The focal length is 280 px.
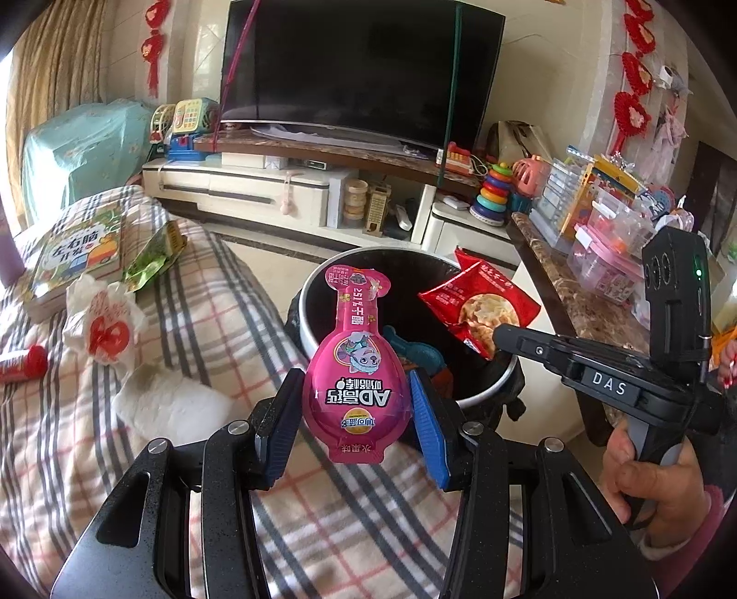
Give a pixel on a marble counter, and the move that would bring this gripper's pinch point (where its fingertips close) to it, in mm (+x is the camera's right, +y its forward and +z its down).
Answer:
(581, 300), offset (431, 285, -41)

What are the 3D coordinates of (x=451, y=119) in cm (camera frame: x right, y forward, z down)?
(34.4, 81.8, -65.6)

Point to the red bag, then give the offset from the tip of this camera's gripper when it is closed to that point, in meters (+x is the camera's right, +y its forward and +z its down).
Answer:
[479, 309], offset (0.089, 0.059, -0.030)

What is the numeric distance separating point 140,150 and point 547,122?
2126 mm

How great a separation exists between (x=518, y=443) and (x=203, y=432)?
6.01 inches

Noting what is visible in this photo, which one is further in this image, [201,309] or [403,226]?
[403,226]

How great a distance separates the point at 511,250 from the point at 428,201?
14.89 inches

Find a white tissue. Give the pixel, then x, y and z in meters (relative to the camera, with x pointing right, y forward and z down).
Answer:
(171, 401), at (-0.111, 0.139, 0.060)

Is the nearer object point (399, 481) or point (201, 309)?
point (399, 481)

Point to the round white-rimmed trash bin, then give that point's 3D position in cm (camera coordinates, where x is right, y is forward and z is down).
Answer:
(318, 277), at (-3.4, 26.4, -2.4)

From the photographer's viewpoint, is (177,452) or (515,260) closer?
(177,452)

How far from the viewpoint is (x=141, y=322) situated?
0.20 m

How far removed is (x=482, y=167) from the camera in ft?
3.17

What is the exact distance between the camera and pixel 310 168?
3.727ft

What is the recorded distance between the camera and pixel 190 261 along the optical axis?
0.28 meters

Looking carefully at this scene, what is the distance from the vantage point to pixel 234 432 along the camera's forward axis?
0.242 feet

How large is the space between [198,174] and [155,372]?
4.347ft

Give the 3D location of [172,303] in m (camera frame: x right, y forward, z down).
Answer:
(-0.174, 0.232, 0.001)

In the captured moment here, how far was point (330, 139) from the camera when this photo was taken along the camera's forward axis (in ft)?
3.35

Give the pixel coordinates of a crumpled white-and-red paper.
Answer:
[104, 323]

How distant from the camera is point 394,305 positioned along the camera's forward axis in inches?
14.06

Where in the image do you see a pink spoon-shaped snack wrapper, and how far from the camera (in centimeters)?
[357,323], 13.5 centimeters

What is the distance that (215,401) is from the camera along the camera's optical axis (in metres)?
0.15
